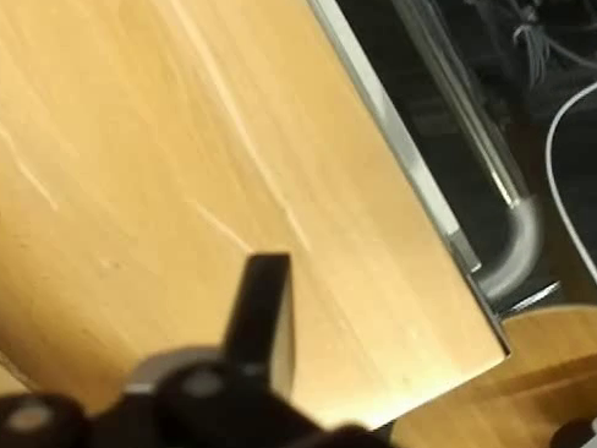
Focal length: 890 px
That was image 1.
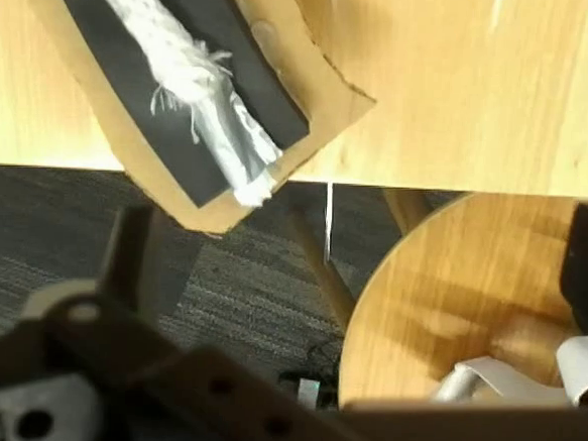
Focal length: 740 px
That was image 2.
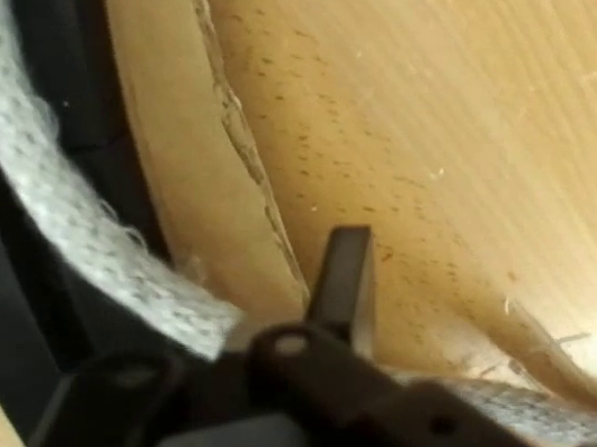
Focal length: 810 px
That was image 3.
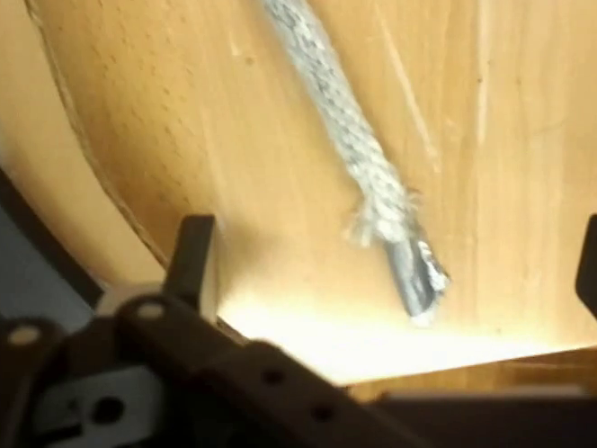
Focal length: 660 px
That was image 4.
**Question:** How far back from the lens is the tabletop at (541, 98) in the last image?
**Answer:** Looks like 30.7 centimeters.

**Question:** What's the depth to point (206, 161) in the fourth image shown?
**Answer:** 29.8 centimeters or so.

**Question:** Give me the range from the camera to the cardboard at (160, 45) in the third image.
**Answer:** About 23.7 centimeters from the camera.

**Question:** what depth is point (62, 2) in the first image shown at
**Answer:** About 51.5 centimeters.

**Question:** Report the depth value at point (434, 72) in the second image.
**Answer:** Roughly 38.8 centimeters.

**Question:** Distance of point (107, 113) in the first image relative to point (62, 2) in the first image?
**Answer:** Somewhere around 6.4 centimeters.

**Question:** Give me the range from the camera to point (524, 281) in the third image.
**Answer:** 30.7 centimeters or so.

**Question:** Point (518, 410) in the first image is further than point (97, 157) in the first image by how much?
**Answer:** Depth difference is 14.2 centimeters.

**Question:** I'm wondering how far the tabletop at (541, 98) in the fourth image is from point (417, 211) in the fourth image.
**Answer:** I get 7.8 centimeters.

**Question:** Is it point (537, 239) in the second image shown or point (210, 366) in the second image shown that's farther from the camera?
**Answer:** That would be point (537, 239) in the second image shown.

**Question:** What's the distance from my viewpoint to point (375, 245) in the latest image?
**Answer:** That's 32.4 centimeters.

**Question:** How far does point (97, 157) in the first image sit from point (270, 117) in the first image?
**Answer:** Estimated: 10.4 centimeters.

